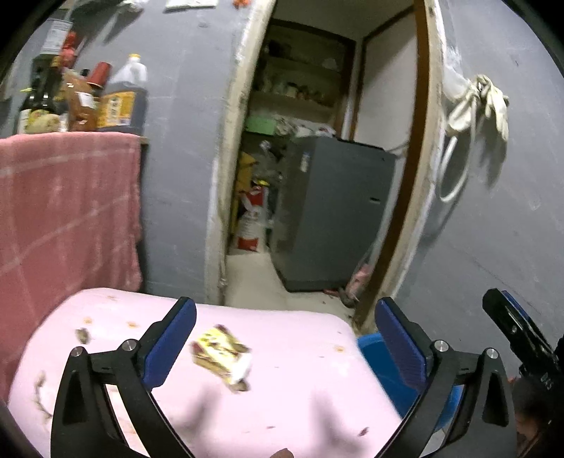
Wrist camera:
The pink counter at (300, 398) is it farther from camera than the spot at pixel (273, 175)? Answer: nope
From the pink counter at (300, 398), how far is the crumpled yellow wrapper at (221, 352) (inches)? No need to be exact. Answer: Looks like 4 inches.
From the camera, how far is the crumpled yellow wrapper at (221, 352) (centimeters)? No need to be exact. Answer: It's 21 centimeters away.
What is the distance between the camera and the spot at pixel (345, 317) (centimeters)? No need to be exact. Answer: Around 108 centimeters.
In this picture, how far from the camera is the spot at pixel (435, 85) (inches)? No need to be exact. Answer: About 21 inches from the camera.
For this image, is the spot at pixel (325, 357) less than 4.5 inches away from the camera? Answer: nope
